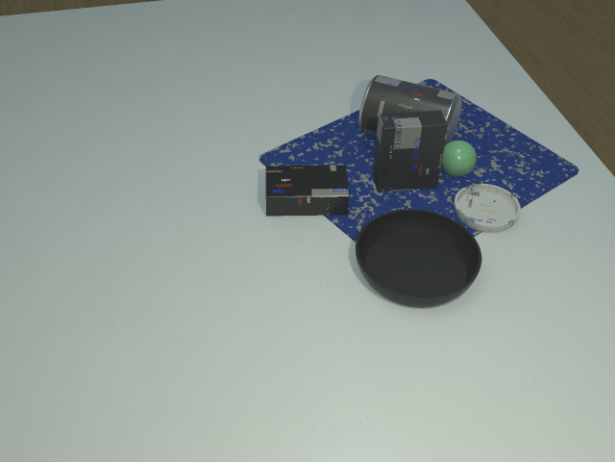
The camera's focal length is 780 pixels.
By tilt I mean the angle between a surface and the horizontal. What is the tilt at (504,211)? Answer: about 0°
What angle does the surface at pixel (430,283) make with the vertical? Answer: about 90°
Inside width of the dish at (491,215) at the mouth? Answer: about 6.8 cm
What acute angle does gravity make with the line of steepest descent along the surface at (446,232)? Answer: about 24°
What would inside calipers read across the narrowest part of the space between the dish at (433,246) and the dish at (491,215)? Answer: about 2.8 cm
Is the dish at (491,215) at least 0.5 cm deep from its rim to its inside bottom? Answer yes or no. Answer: yes
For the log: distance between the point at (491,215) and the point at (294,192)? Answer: about 22.4 cm
